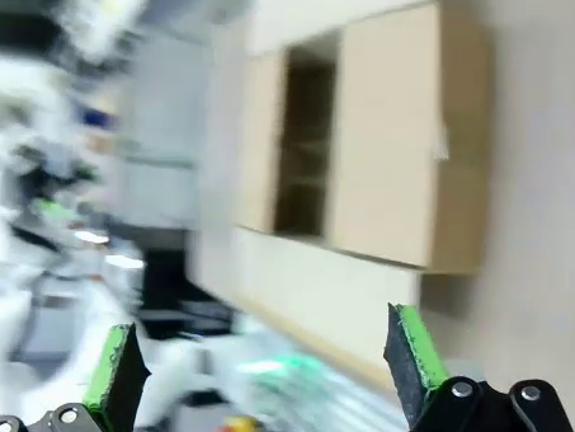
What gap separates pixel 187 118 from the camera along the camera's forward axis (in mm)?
3089

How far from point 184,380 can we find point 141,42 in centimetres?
402.0

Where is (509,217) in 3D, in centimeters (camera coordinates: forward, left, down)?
(43.3, -22.6, 0.1)

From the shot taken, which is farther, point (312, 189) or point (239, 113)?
point (239, 113)

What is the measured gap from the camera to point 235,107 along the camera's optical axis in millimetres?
929

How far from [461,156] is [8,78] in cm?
506.2

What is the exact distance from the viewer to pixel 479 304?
457 mm

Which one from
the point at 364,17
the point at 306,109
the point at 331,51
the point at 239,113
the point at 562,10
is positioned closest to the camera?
the point at 562,10

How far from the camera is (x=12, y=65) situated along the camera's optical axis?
163.31 inches

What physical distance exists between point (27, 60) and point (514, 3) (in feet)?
16.704

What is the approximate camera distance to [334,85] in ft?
2.187

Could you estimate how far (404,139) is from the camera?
16.68 inches

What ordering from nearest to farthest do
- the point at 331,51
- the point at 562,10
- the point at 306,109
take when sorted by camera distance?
1. the point at 562,10
2. the point at 331,51
3. the point at 306,109

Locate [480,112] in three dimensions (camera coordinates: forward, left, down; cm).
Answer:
(44.7, -20.3, -10.7)

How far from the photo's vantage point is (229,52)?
3.187ft

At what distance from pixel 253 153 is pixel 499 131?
0.346 m

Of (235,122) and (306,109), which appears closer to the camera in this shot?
(306,109)

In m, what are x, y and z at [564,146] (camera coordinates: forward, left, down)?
(0.382, -0.264, -0.065)

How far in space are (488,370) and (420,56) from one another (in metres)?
0.321

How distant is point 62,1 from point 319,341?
5.196 m

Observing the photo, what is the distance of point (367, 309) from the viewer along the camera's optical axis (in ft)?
1.490

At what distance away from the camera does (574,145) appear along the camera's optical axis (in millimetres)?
373
